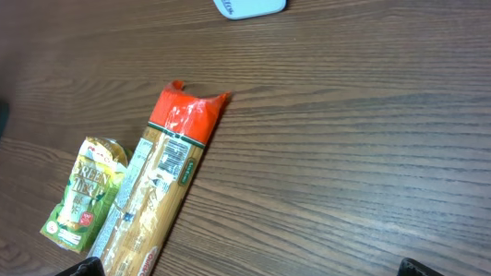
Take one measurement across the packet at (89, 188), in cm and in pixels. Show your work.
True size ≈ 13.8 cm
Edge pixels: (62, 247), (113, 140)
Size in pixels = √((113 − 62)² + (247 − 140)²) = 119 px
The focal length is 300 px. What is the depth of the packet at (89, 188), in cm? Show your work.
Depth = focal length × true size / size in pixels = 300 × 13.8 / 119 = 34.8 cm
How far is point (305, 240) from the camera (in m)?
0.28
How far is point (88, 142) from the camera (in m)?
0.35
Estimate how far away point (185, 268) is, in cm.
32.3
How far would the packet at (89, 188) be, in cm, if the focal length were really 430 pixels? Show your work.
Depth = focal length × true size / size in pixels = 430 × 13.8 / 119 = 49.9 cm
